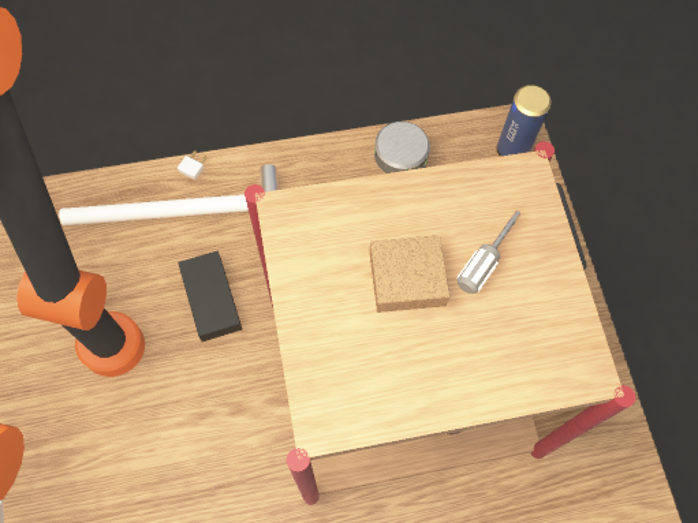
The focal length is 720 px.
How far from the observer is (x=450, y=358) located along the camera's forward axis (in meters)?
0.68

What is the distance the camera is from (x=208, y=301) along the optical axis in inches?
40.10

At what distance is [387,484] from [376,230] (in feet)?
1.27

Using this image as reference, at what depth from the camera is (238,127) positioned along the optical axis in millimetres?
1896

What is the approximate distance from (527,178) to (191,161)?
1.847ft

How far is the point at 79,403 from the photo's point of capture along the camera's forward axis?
3.230ft

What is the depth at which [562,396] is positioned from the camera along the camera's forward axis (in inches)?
26.37

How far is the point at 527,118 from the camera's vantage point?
3.396 feet

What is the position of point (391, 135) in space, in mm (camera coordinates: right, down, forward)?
(66, -192, 1123)

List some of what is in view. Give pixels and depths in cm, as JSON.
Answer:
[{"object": "box", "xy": [209, 297], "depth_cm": 102.1}, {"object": "hammer", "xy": [167, 206], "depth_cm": 107.8}, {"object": "can", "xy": [523, 120], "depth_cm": 104.4}]

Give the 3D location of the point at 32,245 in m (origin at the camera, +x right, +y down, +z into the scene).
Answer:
(-0.312, -0.015, 0.727)

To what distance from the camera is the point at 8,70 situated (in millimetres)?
592

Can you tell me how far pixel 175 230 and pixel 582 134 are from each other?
1226mm

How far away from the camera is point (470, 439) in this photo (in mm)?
952

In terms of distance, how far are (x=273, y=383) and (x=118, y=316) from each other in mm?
231
